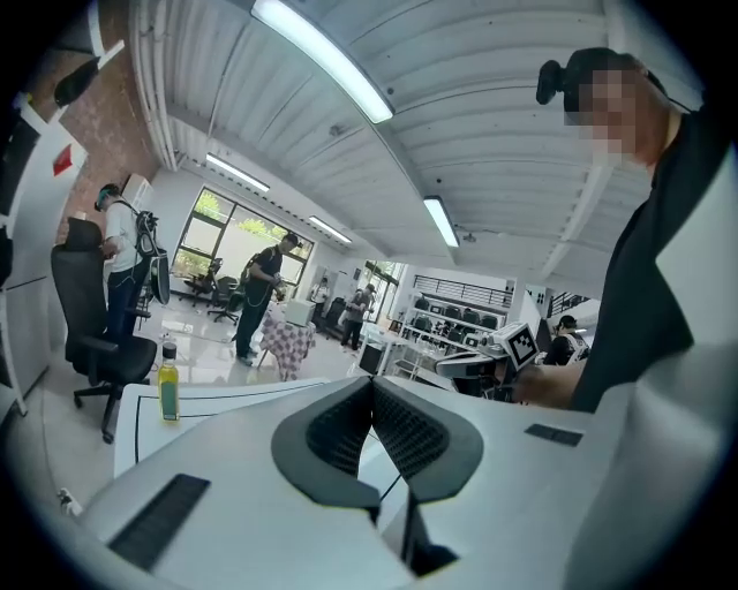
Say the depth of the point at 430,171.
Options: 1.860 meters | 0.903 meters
1.860 meters
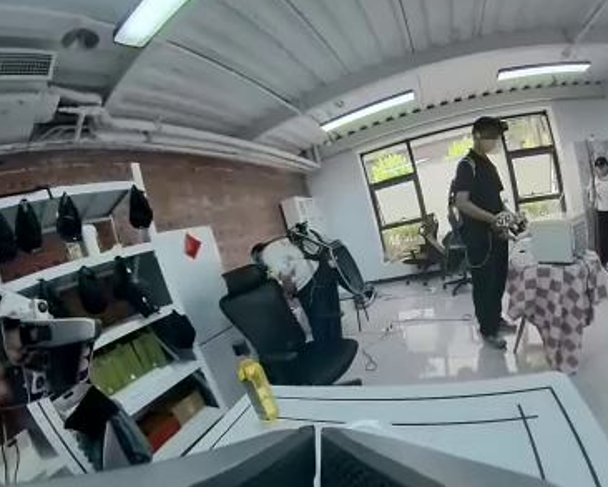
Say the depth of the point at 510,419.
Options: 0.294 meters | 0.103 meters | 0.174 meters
0.294 meters
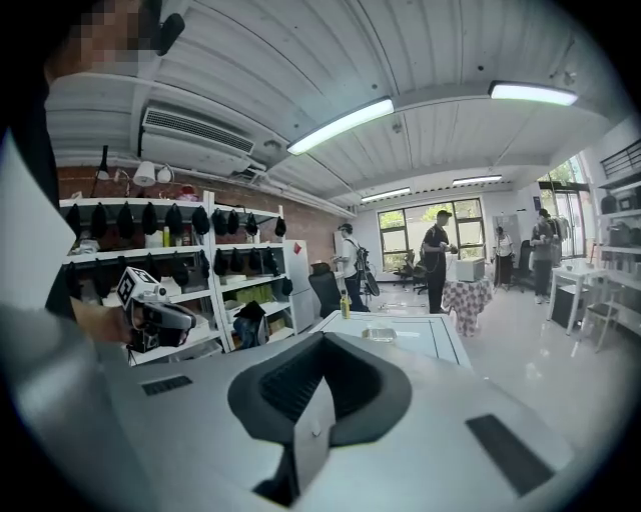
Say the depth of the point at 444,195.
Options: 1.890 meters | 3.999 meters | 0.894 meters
3.999 meters
